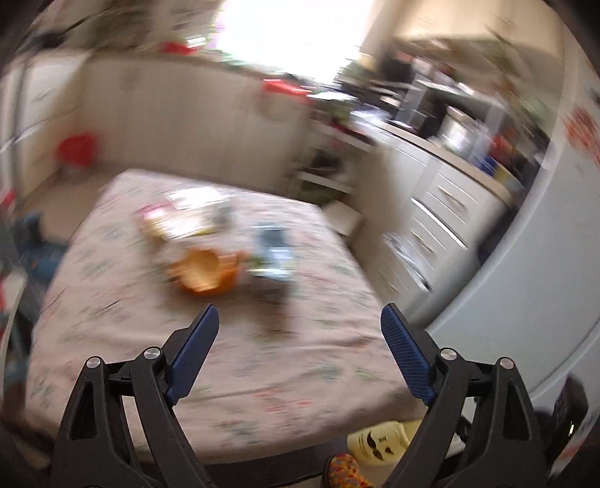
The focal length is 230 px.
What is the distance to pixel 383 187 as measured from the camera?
1133 mm

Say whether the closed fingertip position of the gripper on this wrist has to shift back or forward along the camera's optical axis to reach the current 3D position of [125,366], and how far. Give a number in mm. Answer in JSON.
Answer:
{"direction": "back", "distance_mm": 71}

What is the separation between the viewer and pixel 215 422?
0.489 feet

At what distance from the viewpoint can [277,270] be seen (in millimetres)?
302

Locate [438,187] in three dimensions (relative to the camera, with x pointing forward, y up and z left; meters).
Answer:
(0.813, 0.235, -0.580)

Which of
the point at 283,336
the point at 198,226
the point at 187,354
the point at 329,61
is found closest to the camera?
the point at 187,354

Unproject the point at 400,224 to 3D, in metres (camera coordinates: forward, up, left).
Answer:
(0.996, 0.092, -0.470)

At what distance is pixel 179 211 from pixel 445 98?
1.593 metres

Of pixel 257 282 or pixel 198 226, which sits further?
pixel 198 226

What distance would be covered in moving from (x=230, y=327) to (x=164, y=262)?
0.129 metres

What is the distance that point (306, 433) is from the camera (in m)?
0.169

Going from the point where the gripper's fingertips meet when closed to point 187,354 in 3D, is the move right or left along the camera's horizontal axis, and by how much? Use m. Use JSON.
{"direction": "left", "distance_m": 0.043}

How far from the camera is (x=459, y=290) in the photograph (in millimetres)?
838

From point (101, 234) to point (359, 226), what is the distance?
1203 mm

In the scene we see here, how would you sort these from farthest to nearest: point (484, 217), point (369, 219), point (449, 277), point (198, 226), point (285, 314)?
1. point (369, 219)
2. point (449, 277)
3. point (484, 217)
4. point (198, 226)
5. point (285, 314)

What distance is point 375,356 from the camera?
0.913 ft

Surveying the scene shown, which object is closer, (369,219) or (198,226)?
(198,226)

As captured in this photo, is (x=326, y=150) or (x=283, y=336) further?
(x=326, y=150)

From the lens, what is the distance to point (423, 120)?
3.542 ft

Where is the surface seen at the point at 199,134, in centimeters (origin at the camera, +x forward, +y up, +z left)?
(113.4, 62.9, 57.0)

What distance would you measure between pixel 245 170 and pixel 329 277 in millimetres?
1152

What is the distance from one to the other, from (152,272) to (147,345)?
105mm

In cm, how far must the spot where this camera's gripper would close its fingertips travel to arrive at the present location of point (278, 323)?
16.2

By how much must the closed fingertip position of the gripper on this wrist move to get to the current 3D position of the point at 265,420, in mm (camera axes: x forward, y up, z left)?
(37, -129, 31)

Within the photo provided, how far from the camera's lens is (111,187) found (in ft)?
1.086

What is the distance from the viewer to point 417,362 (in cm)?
7.2

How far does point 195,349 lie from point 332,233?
466 millimetres
